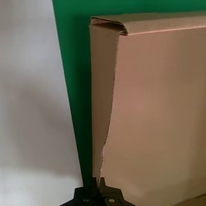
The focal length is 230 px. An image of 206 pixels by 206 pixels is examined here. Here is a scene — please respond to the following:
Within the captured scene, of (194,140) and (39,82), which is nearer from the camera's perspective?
(39,82)

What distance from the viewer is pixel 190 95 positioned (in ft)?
0.827

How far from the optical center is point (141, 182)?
0.847ft

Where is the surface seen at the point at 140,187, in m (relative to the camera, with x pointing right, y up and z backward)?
(0.043, -0.096, -0.260)

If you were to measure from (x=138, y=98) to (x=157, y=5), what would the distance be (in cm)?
9.6

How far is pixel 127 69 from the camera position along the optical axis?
210 mm

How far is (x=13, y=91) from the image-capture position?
0.582ft

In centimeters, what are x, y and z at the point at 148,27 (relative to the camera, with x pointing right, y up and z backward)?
(2.7, 4.5, -13.6)

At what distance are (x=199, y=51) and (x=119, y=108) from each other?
10.5cm

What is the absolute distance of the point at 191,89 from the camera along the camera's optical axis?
250 mm

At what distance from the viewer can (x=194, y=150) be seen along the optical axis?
28.2 centimetres

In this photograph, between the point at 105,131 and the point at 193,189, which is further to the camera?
the point at 193,189

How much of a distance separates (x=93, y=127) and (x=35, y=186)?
0.253 feet

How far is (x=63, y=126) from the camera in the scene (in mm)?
206

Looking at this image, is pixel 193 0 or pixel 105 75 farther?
pixel 193 0

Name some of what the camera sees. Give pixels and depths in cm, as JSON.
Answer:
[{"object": "paper box", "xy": [169, 111], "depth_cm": 24.5}]

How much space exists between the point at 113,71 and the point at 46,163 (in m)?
0.113

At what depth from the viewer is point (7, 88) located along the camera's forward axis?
0.573 ft
